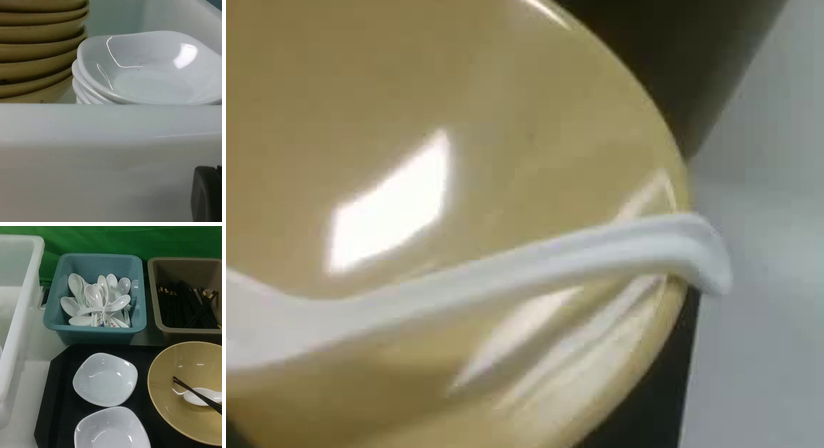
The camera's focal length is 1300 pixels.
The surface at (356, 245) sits 33.5 cm from the camera.
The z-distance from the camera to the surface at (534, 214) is 30.8 cm.
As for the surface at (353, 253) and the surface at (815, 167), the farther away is the surface at (815, 167).
